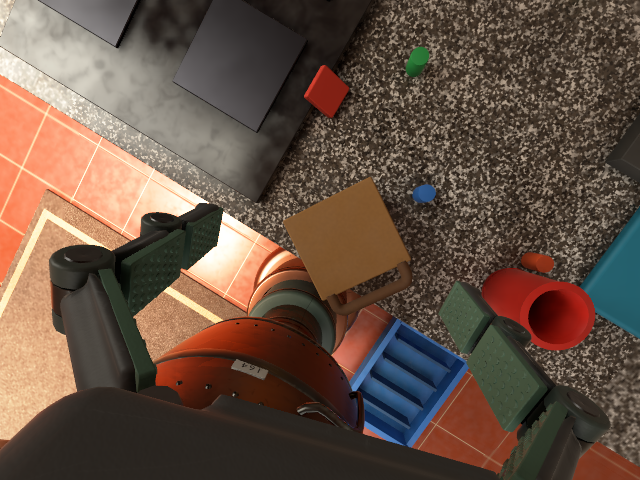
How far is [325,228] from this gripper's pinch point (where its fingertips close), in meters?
0.241

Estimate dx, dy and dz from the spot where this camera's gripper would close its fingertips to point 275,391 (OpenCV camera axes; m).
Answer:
(-0.062, 0.167, 0.175)

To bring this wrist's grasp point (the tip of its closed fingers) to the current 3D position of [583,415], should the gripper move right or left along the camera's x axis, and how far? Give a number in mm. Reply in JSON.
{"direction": "right", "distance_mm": 74}

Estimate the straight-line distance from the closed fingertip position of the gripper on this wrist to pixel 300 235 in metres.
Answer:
0.246

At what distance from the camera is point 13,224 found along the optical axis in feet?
5.349

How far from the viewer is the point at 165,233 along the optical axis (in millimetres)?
117

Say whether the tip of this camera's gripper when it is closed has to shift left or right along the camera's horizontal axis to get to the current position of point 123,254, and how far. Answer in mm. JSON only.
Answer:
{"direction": "left", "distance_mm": 77}

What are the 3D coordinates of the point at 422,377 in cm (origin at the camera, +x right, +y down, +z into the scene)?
(52.2, 70.0, 147.5)

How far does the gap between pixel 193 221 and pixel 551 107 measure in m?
0.626

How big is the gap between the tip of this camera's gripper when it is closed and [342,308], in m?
0.260

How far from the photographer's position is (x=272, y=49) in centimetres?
50.1

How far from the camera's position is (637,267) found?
1.613ft

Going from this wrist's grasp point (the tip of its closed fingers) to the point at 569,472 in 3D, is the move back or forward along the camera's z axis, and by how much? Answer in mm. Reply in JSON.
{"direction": "back", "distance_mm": 89}

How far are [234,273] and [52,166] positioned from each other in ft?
3.797

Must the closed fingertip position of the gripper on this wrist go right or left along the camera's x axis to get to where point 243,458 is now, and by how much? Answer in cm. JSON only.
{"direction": "left", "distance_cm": 1.9}

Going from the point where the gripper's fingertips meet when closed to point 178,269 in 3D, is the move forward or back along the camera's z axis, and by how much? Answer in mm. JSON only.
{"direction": "back", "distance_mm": 40}

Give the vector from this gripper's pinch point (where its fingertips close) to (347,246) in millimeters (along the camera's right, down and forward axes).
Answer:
(30, -4, 239)

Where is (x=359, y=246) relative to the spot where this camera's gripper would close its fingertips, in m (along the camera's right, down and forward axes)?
(0.046, -0.004, 0.237)

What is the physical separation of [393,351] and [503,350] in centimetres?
151.9

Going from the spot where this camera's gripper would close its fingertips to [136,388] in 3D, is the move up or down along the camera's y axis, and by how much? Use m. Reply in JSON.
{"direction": "down", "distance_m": 0.019}
